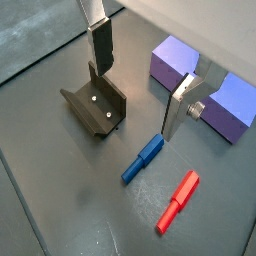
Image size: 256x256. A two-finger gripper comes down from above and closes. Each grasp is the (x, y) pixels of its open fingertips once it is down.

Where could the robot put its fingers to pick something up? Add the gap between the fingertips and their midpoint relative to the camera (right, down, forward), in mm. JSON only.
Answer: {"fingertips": [[166, 190], [188, 215]], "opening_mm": 45, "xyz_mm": [91, 99, 271]}

